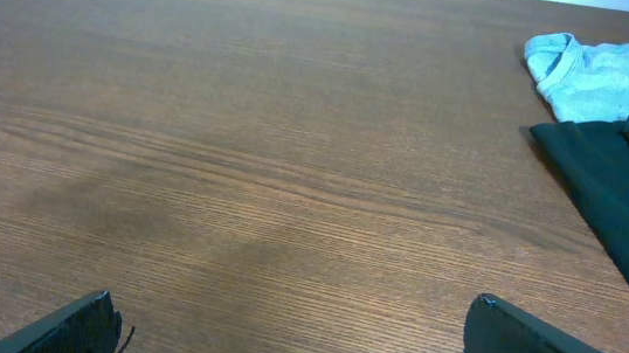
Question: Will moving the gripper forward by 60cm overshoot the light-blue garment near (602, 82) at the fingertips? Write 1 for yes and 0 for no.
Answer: 1

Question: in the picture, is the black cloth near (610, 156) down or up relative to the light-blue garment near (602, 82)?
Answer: Down

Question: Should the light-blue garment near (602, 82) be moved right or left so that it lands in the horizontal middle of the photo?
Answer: Left

